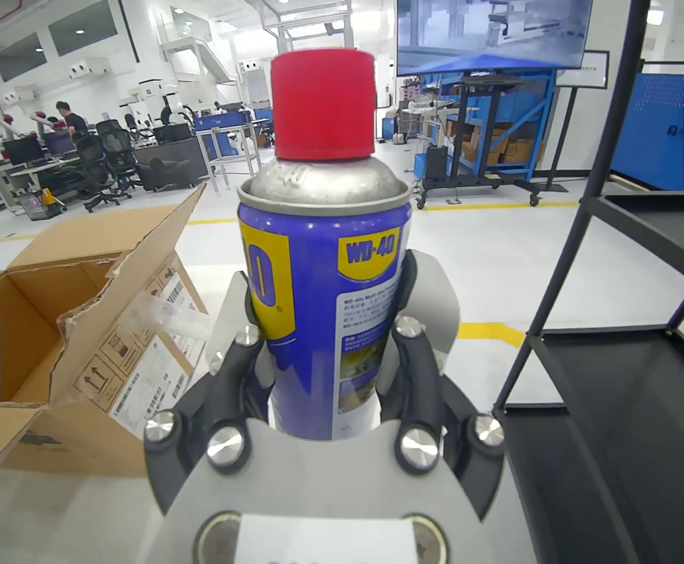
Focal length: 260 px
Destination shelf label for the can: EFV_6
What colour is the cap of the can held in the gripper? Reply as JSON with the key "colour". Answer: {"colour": "red"}
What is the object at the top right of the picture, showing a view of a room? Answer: A large display screen
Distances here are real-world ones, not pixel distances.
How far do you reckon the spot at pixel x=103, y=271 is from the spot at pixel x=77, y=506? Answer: About 29.6 cm, straight-line.
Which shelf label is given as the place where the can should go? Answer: The can should go to the shelf labelled EFV_6.
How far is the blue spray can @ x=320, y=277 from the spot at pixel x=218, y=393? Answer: Around 4.3 cm.
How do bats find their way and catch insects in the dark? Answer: Many bats use echolocation, making high-pitched calls and listening for the echoes.
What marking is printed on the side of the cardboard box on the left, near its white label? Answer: Handling symbols, including upward arrows
